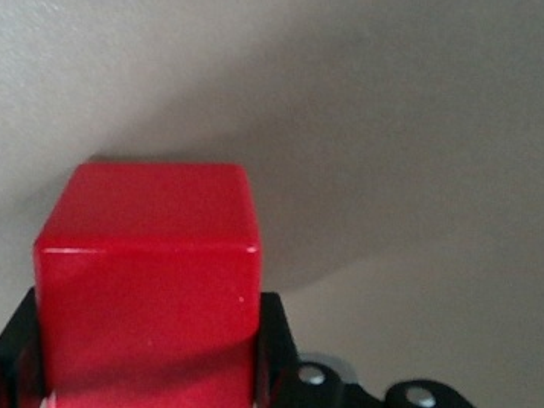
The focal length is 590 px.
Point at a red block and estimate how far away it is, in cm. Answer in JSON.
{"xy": [145, 283], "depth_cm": 13.2}
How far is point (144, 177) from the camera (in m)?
0.165
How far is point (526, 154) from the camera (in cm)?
17.3
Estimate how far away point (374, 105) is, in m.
0.170
